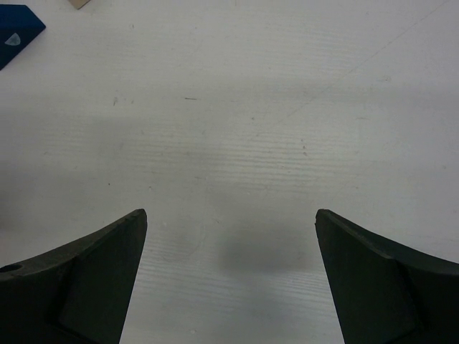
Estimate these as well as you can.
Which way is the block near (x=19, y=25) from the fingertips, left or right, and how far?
left: 17.4 centimeters

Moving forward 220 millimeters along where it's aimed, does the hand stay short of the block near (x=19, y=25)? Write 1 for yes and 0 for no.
0

